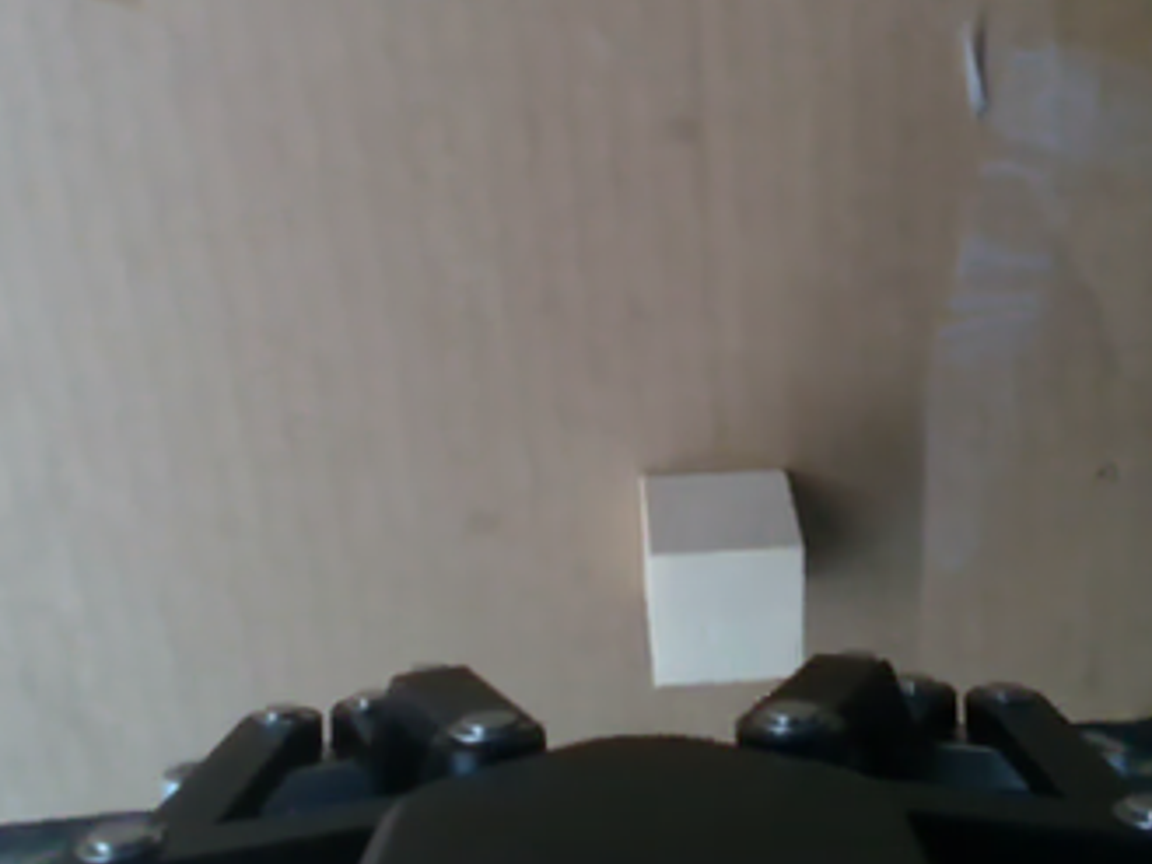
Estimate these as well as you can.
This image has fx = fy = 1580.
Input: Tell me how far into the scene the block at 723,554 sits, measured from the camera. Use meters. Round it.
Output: About 0.30 meters.
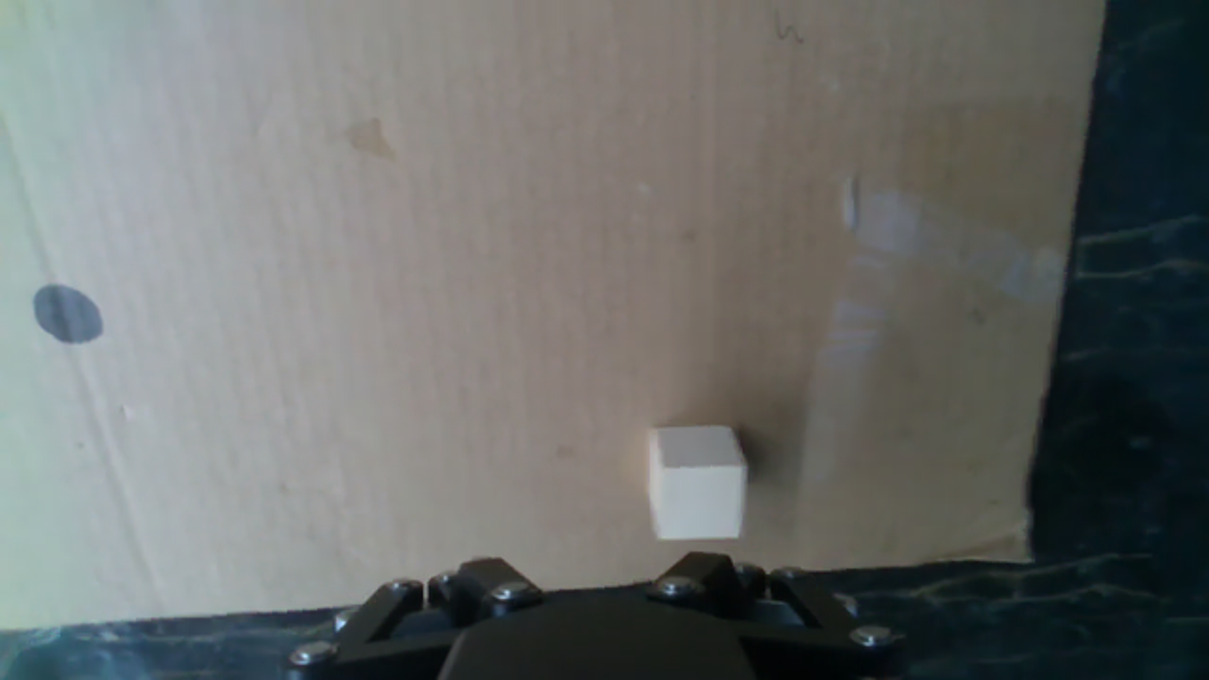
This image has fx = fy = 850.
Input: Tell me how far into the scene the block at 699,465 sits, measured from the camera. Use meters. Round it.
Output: About 0.30 meters.
